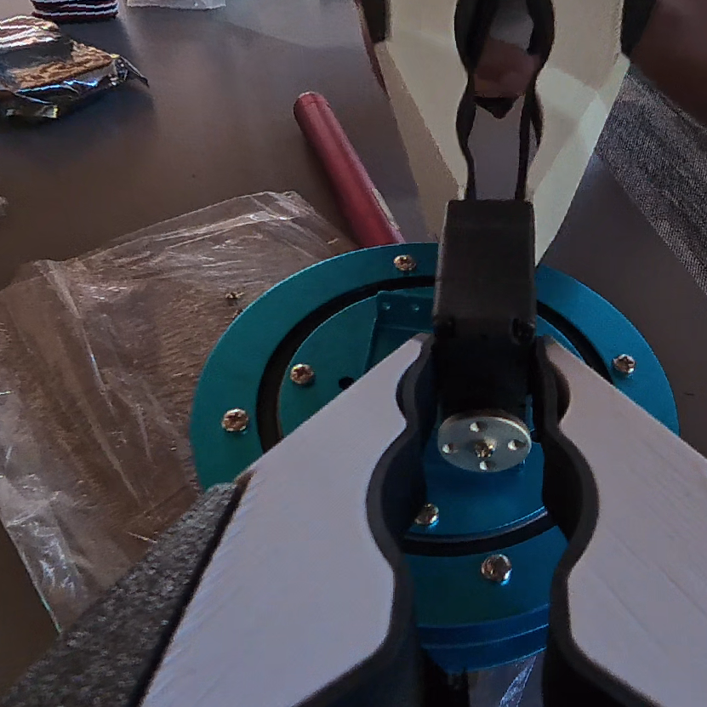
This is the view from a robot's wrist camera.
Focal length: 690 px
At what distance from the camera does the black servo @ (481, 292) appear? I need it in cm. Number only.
13.8

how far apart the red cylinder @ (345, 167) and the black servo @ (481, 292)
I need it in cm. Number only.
22.7

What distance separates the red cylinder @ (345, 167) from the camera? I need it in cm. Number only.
35.0

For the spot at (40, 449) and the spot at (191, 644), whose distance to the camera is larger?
spot at (40, 449)

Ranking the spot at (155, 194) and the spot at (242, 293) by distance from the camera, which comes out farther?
spot at (155, 194)

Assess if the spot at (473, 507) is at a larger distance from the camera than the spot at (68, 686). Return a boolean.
True

